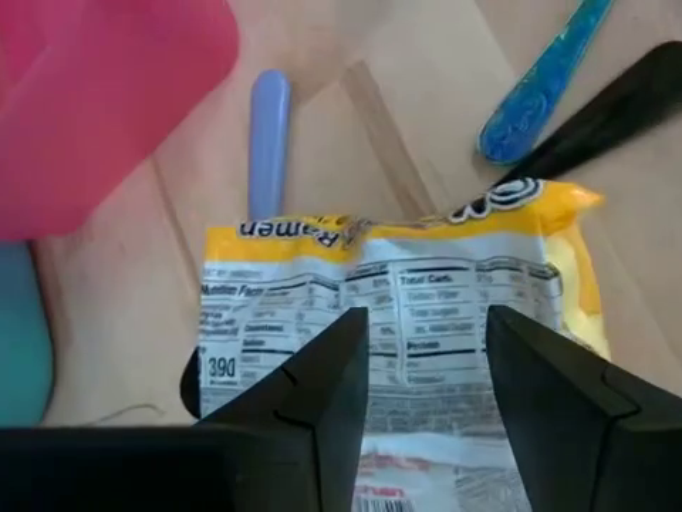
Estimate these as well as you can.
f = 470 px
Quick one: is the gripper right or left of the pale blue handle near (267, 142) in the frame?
Right.
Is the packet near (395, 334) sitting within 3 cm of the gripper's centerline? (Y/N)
Y.
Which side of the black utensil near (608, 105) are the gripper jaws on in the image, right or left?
Left.
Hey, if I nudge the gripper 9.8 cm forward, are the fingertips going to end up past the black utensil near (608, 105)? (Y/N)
Y.
